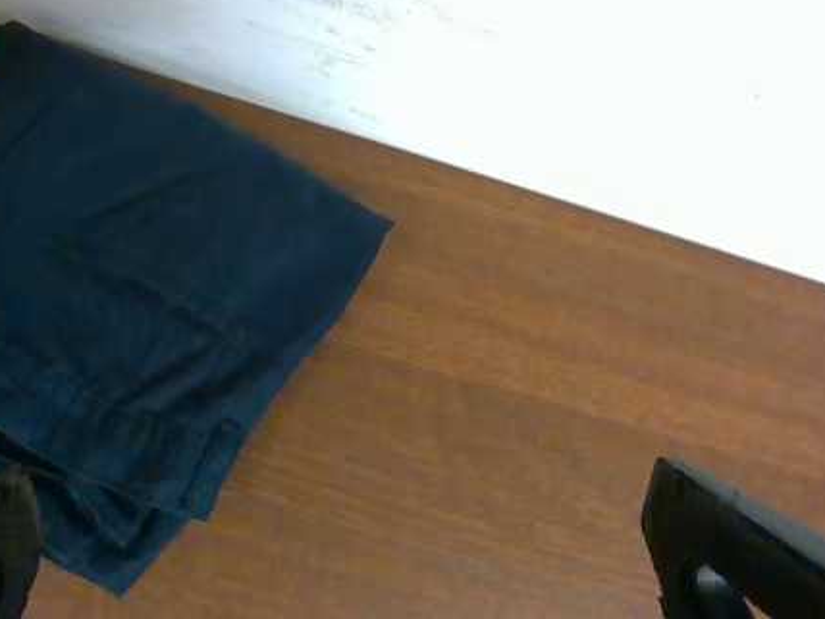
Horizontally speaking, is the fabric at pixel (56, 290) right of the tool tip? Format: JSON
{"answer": false}
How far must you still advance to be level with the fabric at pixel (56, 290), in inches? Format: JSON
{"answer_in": 9.1}
